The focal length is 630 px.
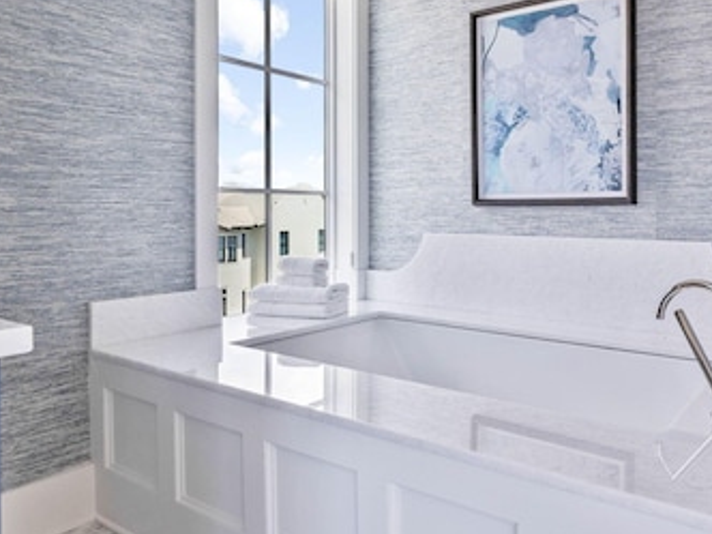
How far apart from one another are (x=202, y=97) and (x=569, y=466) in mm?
1950

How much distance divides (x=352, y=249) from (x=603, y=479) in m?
2.19

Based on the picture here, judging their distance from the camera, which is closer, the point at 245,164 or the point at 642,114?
the point at 642,114

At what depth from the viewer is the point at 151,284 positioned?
8.10ft

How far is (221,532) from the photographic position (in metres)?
1.90

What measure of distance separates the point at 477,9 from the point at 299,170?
1.11 metres

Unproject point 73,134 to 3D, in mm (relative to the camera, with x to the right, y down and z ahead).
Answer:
(-882, -439, 2229)

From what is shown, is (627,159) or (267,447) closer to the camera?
(267,447)

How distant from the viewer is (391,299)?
10.2 feet

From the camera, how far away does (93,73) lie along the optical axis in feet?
7.40

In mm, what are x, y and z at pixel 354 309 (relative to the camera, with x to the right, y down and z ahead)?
(14, 187, 2957)

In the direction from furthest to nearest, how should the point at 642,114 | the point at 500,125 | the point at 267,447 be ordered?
the point at 500,125, the point at 642,114, the point at 267,447

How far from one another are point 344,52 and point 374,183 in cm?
67

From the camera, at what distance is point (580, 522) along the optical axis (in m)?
1.12

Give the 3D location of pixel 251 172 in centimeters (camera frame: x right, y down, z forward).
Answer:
(-43, -42, 285)

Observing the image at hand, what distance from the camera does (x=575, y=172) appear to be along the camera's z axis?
240 centimetres

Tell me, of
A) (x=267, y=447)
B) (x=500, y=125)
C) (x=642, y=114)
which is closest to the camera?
(x=267, y=447)

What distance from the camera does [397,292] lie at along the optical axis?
3076 millimetres

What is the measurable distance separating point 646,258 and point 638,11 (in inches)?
36.9

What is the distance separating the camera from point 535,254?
8.40 feet

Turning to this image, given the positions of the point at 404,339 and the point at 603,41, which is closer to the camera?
the point at 603,41

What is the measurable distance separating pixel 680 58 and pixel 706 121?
10.0 inches

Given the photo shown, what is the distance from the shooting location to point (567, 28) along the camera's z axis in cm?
237
